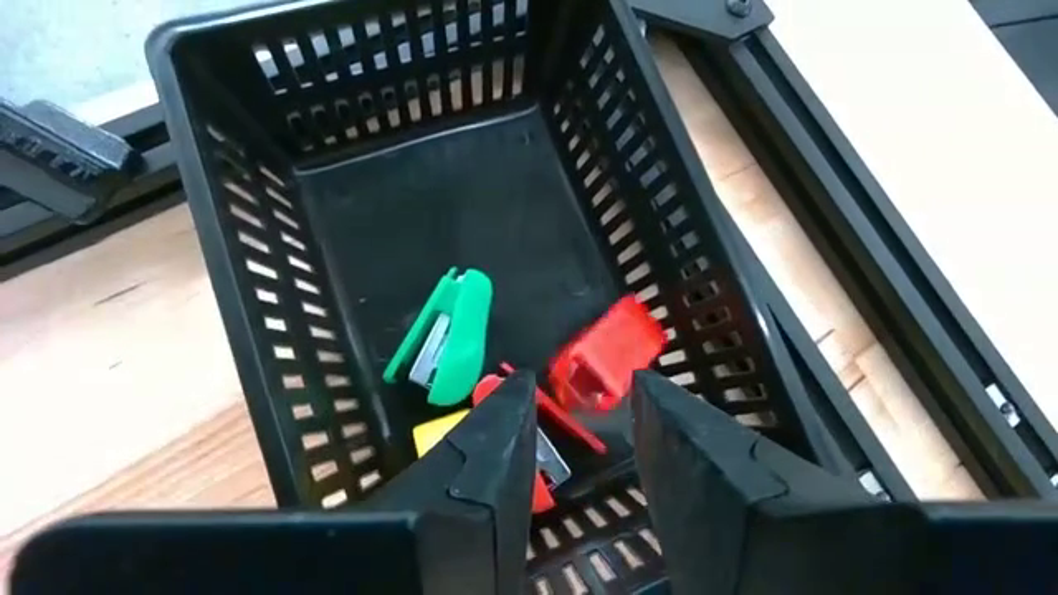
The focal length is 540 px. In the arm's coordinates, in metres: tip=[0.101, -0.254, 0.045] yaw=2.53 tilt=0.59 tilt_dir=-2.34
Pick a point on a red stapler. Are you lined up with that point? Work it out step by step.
Red stapler: at (607, 351)
Spot straight below the gripper: (555, 398)
Error right in the image ≈ 0.013 m
Error up in the image ≈ 0.013 m
Image right, in the arm's axes = (cos(yaw), sin(yaw)) = (cos(2.53), sin(2.53)) = (-0.819, 0.574)
Image up, in the arm's axes = (-sin(yaw), cos(yaw)) = (-0.574, -0.819)
Move = error right · image right + error up · image up = 0.013 · (-0.819, 0.574) + 0.013 · (-0.574, -0.819) = (-0.018, -0.003) m
Goal = tip + move = (0.101, -0.254) + (-0.018, -0.003) = (0.083, -0.257) m
Length of the move = √((-0.018)² + (-0.003)²) = 0.018 m
Lined up (within 0.02 m)? 0.018 < 0.02, so yes
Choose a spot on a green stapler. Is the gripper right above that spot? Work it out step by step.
Green stapler: at (448, 333)
Spot straight below the gripper: (555, 398)
Error right in the image ≈ -0.031 m
Error up in the image ≈ 0.018 m
Image right, in the arm's axes = (cos(yaw), sin(yaw)) = (cos(2.53), sin(2.53)) = (-0.819, 0.574)
Image up, in the arm's axes = (-sin(yaw), cos(yaw)) = (-0.574, -0.819)
Move = error right · image right + error up · image up = -0.031 · (-0.819, 0.574) + 0.018 · (-0.574, -0.819) = (0.015, -0.033) m
Goal = tip + move = (0.101, -0.254) + (0.015, -0.033) = (0.116, -0.287) m
Length of the move = √(0.015² + (-0.033)²) = 0.036 m
Lined up (within 0.02 m)? 0.036 ≥ 0.02, so no
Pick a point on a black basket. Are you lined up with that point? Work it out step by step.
Black basket: at (300, 281)
Spot straight below the gripper: (555, 398)
Error right in the image ≈ -0.070 m
Error up in the image ≈ 0.029 m
Image right, in the arm's axes = (cos(yaw), sin(yaw)) = (cos(2.53), sin(2.53)) = (-0.819, 0.574)
Image up, in the arm's axes = (-sin(yaw), cos(yaw)) = (-0.574, -0.819)
Move = error right · image right + error up · image up = -0.070 · (-0.819, 0.574) + 0.029 · (-0.574, -0.819) = (0.041, -0.064) m
Goal = tip + move = (0.101, -0.254) + (0.041, -0.064) = (0.142, -0.318) m
Length of the move = √(0.041² + (-0.064)²) = 0.076 m
Lined up (within 0.02 m)? 0.076 ≥ 0.02, so no
